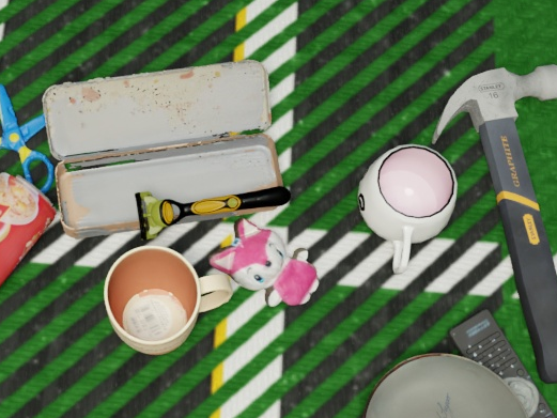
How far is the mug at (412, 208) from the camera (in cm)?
91.8
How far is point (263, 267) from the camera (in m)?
0.889
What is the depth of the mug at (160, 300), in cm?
86.6
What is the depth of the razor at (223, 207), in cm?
90.8
